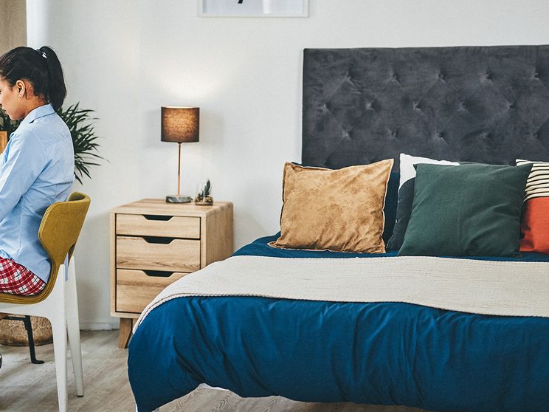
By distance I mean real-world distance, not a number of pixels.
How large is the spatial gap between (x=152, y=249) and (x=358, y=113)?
1.30 metres

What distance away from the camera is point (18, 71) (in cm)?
331

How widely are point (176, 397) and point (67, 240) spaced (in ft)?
2.67

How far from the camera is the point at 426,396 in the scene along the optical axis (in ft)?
8.79

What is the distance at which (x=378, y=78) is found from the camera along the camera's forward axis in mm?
4529

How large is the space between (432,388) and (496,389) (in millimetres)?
189

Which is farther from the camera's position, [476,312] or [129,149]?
[129,149]

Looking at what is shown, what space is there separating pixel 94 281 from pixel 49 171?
1.61 metres

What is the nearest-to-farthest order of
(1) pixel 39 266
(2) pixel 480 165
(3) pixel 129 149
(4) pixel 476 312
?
(4) pixel 476 312 → (1) pixel 39 266 → (2) pixel 480 165 → (3) pixel 129 149

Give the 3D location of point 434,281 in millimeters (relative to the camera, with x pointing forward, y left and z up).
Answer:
(3060, -563, -267)

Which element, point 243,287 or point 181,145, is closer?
point 243,287

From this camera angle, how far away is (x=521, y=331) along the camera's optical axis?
2.62 meters

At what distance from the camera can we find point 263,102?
185 inches

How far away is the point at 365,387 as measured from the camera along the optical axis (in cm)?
272

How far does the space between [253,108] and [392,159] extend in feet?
2.70

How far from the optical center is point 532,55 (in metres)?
4.37

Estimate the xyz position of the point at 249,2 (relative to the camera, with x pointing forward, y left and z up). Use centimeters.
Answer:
(466, 13, 110)

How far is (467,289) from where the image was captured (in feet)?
9.74

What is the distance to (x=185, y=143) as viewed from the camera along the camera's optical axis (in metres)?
4.79

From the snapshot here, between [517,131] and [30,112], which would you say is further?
[517,131]

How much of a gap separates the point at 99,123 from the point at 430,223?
195cm

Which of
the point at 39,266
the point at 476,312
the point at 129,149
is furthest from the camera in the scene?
the point at 129,149

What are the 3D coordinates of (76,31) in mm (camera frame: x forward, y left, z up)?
(4637, 1082, 954)
